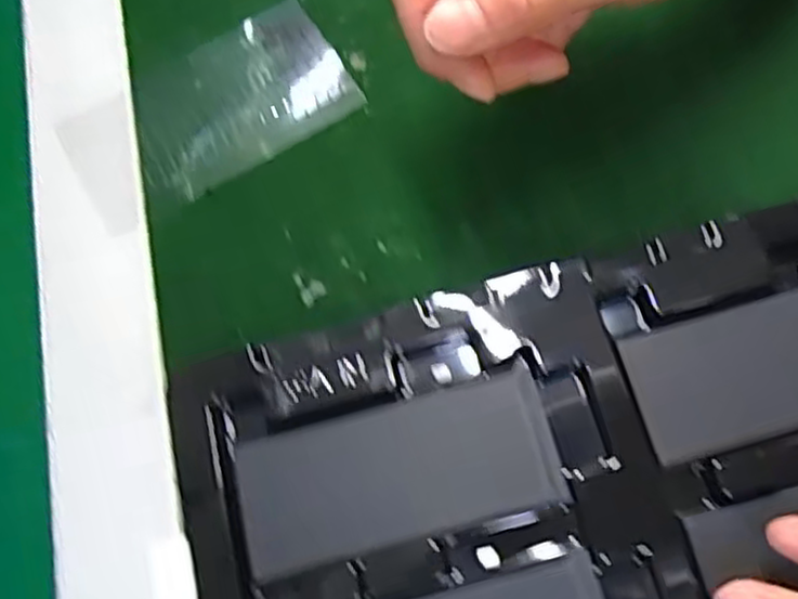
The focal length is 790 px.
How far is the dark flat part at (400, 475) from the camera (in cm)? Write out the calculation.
Endpoints: (240, 520), (551, 434)
Real size: about 10.1 cm
Size in pixels = sqrt((551 - 240)^2 + (520 - 434)^2) = 323 px
Distance from the camera = focal length * real size / size in pixels = 790 * 10.1 / 323 = 24.7 cm
